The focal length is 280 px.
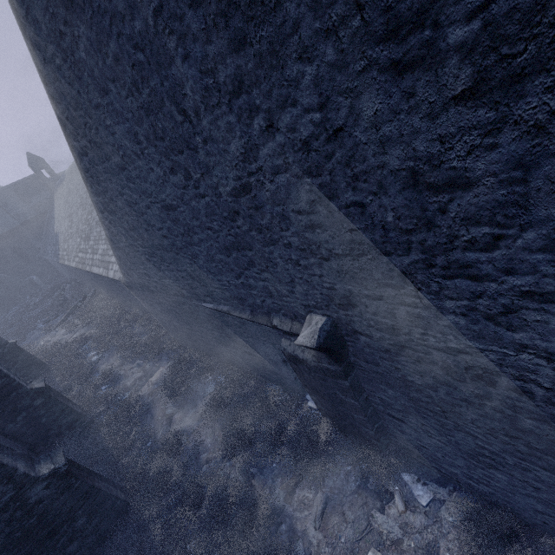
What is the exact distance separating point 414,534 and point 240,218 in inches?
199

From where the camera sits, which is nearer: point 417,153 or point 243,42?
point 417,153

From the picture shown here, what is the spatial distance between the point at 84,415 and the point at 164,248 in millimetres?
7294

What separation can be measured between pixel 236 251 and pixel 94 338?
13552mm

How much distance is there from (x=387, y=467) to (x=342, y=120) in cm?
506

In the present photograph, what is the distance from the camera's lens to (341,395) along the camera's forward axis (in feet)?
13.9

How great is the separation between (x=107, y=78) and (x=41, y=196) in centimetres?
4553

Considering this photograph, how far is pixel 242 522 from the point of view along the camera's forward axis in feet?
16.1

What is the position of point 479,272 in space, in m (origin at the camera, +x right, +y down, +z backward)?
(1.32, -0.03, -1.80)

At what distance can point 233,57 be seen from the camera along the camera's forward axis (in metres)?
1.96

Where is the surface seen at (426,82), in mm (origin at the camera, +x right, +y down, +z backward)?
(728, -953, -1358)

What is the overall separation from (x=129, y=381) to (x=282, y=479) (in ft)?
23.7

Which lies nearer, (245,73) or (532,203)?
(532,203)

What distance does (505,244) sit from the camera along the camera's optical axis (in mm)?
1599

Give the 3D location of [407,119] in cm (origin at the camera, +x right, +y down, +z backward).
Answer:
(71, -86, -151)

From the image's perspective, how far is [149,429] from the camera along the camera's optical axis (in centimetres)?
777

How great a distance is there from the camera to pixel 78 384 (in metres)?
11.6

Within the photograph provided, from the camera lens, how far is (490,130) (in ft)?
4.32

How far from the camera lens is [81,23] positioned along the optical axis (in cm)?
278

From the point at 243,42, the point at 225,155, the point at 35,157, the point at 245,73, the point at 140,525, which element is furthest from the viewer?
the point at 35,157

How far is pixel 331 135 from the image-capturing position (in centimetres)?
186

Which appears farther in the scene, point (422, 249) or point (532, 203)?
point (422, 249)

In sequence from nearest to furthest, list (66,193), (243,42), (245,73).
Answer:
(243,42), (245,73), (66,193)
